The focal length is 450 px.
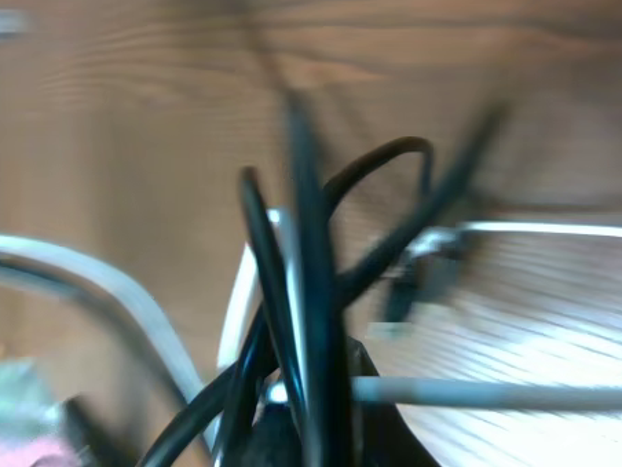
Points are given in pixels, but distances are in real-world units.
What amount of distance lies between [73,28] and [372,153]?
480 millimetres

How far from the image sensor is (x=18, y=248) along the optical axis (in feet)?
2.707

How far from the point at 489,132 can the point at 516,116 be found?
0.012 m

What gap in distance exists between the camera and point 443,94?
0.183 metres

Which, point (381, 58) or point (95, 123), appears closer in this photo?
point (381, 58)

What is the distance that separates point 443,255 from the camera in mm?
189

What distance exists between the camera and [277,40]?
25.7 centimetres

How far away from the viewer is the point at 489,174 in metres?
0.172

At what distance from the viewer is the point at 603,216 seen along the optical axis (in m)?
0.144

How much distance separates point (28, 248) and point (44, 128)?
0.795 ft

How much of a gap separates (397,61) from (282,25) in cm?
8.7

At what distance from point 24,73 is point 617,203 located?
32.71 inches

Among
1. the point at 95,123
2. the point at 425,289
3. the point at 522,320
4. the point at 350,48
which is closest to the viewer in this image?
the point at 522,320

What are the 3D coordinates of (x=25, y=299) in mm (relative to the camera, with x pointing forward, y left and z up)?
(830, 527, -122)

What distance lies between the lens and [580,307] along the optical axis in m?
0.152

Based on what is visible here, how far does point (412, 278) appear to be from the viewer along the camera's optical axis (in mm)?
201

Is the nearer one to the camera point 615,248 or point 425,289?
point 615,248

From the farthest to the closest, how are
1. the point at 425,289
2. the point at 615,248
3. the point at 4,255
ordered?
the point at 4,255 > the point at 425,289 > the point at 615,248

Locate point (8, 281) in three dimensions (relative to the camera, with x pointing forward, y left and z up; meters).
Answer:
(0.858, 0.576, -0.092)

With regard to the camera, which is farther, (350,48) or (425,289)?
(350,48)

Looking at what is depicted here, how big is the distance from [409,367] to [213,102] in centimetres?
21.6

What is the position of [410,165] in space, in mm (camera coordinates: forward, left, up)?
(197, -44, 30)

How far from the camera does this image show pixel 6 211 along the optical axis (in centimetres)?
83.4
